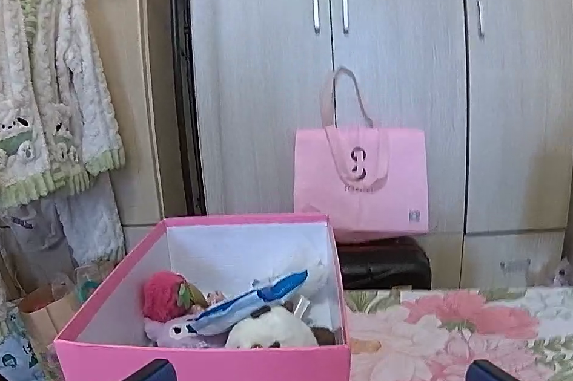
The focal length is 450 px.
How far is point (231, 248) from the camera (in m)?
0.53
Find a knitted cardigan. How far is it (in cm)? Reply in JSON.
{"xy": [23, 118], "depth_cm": 80.7}
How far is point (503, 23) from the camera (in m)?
0.99
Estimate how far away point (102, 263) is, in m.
1.21
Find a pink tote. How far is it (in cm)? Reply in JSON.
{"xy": [360, 175], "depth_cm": 102.9}
